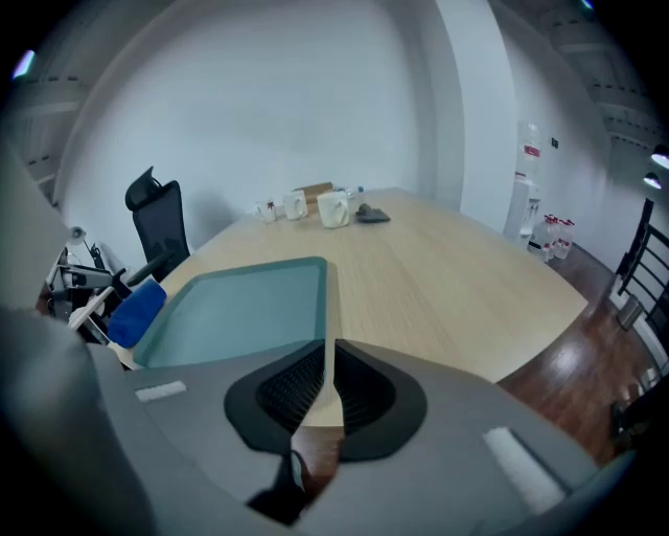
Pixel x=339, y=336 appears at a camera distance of 0.165 m.
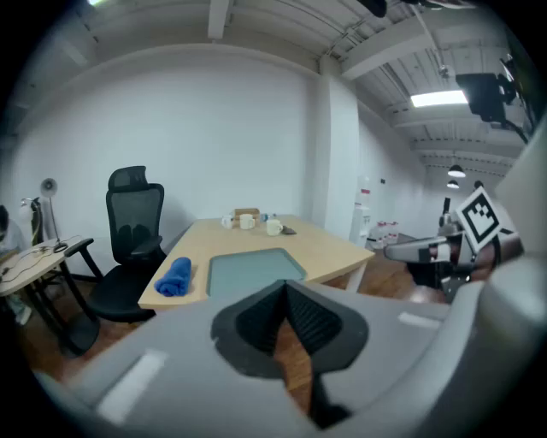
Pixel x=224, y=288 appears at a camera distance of 0.350 m.
